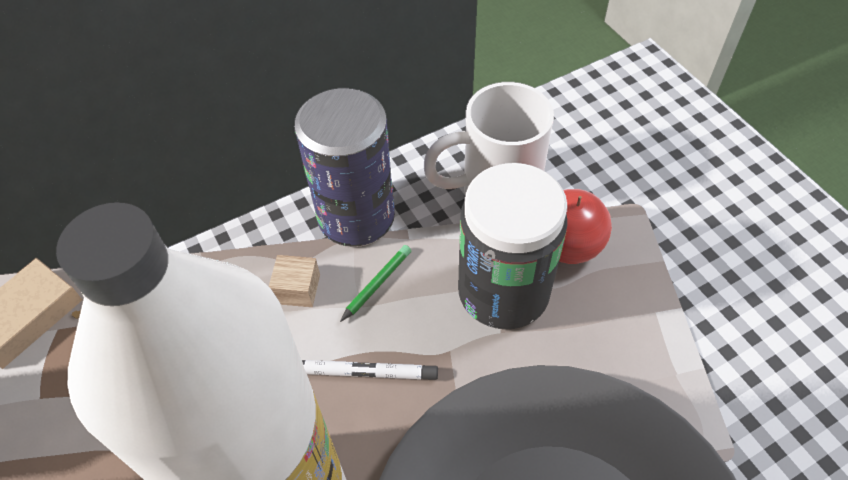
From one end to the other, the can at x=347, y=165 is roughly 12.9 cm.
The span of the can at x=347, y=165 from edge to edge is 6.3 cm.
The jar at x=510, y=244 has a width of 6.9 cm.
